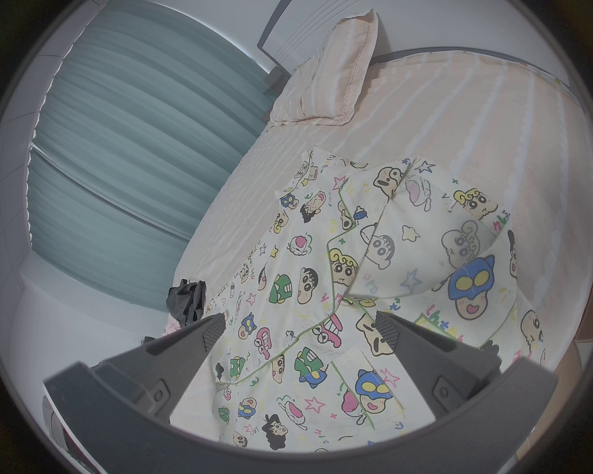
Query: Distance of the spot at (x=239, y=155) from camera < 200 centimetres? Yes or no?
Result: Yes.
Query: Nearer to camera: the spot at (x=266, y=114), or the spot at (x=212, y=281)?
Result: The spot at (x=212, y=281).
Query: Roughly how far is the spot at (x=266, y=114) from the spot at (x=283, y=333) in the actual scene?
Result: 155.3 centimetres.
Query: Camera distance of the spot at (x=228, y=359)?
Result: 27.5 centimetres.
